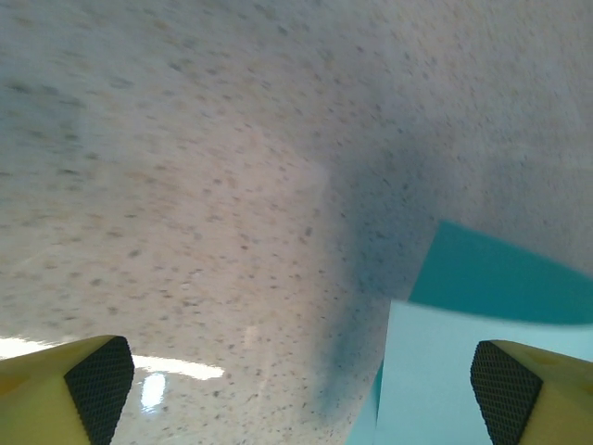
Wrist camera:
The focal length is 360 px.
1. How far back from the lens is point (449, 63)?
about 247 mm
2. Depth to point (191, 185), please.
about 166 mm
3. So how far away from us is point (96, 341) in this picture?
about 84 mm
4. From the camera's point of view, which is nearer: point (195, 146) or point (435, 91)?
point (195, 146)
5. What's the distance to point (527, 15) from the camera position?
about 286 mm
6. How far is point (107, 376) from where the picture was taken?
about 84 mm
